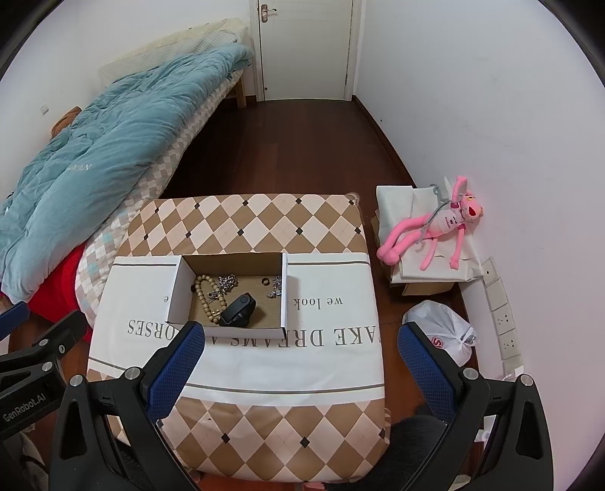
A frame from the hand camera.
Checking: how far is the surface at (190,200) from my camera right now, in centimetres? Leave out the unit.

51.4

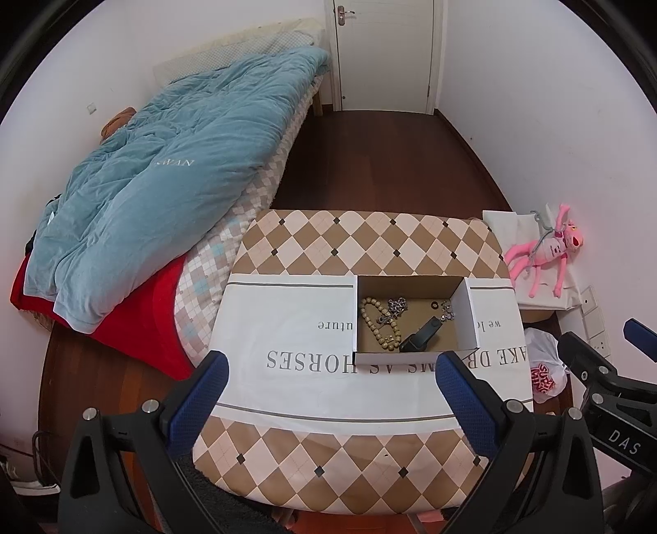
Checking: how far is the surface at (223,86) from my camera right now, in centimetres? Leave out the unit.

113.4

